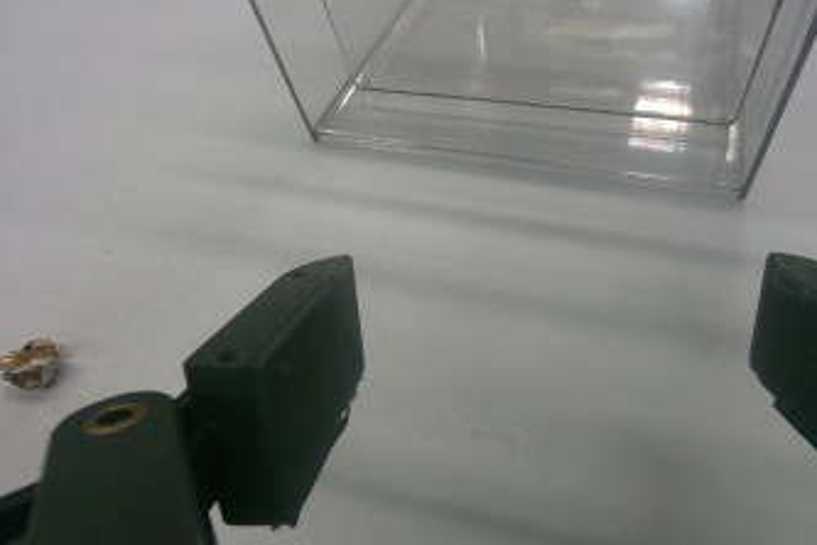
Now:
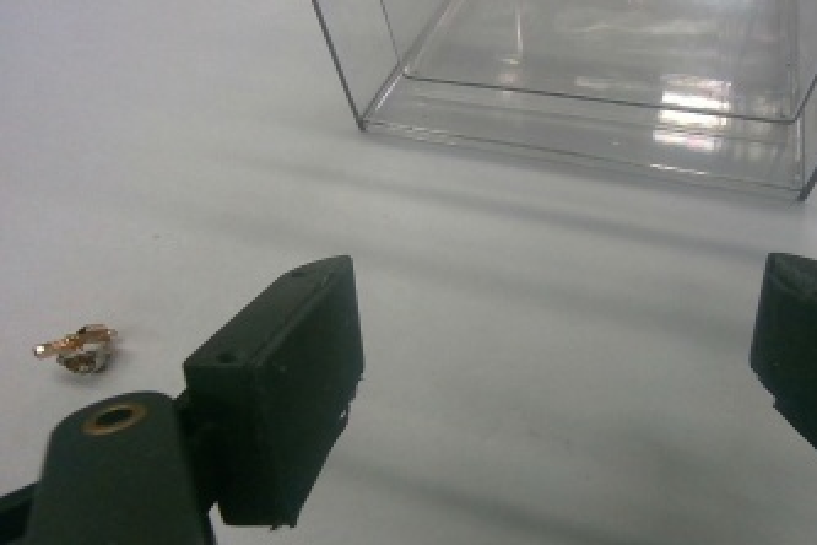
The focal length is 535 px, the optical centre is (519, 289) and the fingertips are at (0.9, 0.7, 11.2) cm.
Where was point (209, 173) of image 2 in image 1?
[161, 186]
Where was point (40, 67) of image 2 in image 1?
out of view
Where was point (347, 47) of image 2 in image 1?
[295, 59]
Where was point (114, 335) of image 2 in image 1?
[63, 350]
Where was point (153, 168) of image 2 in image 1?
[105, 183]
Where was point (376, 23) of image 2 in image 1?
[325, 34]
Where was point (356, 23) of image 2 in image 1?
[305, 34]
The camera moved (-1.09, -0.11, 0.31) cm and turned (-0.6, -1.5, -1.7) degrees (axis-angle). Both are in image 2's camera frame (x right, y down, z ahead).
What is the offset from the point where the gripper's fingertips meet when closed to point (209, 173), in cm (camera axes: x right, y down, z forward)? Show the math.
Same point in image 1: (161, 186)
Lens distortion: small
With the camera's turn undone = (161, 186) rotated by (0.6, 1.5, 1.7) degrees = (183, 172)
Parallax in x = 183 − 209 = -26 px
Pixels from centre = 183 − 519 = -336 px
Depth = (focal length × move right − pixels from centre × move ahead) ÷ parallax = (535 × (-1.09) − (-336) × 0.31) ÷ (-26) = (-583.15 − (-104.16)) ÷ (-26) = -478.99 ÷ (-26) = 18.4 cm
Right of the camera = (x − centre x) × depth ÷ focal length = (209 − 519) × 18.4 ÷ 535 = -10.7 cm
Down from the camera = (y − centre y) × depth ÷ focal length = (173 − 289) × 18.4 ÷ 535 = -4.0 cm
Offset = (right, down, depth) − fingertips = (-10.7, -4.0, 18.4) − (0.9, 0.7, 11.2) = (-11.6, -4.7, 7.2) cm
If I closed now, would that point be between the fingertips? no
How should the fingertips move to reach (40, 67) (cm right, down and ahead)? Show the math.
Same point in image 1: out of view, so can't triangulate
Estimated depth ≈ 23.0 cm
Right of the camera = (x − centre x) × depth ÷ focal length = (40 − 519) × 23.0 ÷ 535 = -20.6 cm
Down from the camera = (y − centre y) × depth ÷ focal length = (67 − 289) × 23.0 ÷ 535 = -9.5 cm
Offset = (right, down, depth) − fingertips = (-20.6, -9.5, 23.0) − (0.9, 0.7, 11.2) = (-21.5, -10.2, 11.8) cm
If I closed now, would that point be between the fingertips? no
